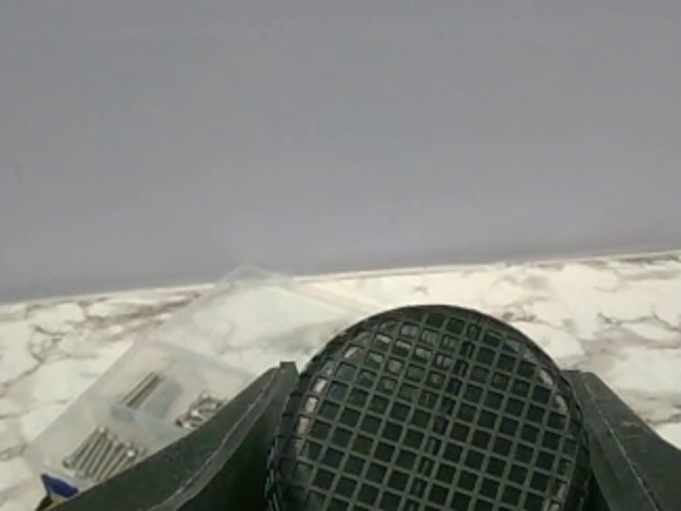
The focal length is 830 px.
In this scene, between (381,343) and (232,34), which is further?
(232,34)

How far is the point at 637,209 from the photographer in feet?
2.58

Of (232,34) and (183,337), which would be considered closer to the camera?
(232,34)

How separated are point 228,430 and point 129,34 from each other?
1.878 ft

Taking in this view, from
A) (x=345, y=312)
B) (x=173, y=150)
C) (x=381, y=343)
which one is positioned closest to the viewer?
(x=381, y=343)

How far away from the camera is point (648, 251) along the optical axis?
816 millimetres

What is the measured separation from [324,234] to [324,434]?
0.66 metres

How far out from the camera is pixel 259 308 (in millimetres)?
755

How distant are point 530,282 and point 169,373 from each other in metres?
0.34

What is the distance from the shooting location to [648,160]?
2.467 feet

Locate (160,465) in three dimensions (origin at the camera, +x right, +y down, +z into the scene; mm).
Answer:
(-21, 25, 102)

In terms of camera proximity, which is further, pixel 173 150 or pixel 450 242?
pixel 450 242

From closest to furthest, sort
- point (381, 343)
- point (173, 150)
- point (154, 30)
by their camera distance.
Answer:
point (381, 343), point (154, 30), point (173, 150)

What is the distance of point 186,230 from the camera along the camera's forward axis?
29.59 inches

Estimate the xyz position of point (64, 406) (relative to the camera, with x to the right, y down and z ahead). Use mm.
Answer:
(-209, 117, 668)

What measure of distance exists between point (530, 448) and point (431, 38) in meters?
0.59

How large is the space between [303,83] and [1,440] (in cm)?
35.2

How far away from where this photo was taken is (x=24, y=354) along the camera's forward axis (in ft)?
2.35

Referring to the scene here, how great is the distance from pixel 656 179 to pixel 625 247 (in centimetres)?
8.2

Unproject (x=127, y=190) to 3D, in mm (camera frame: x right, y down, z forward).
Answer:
(-173, -53, 722)

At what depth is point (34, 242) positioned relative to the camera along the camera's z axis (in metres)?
0.74

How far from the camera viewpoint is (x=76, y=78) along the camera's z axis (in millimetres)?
657

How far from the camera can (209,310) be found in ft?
2.47
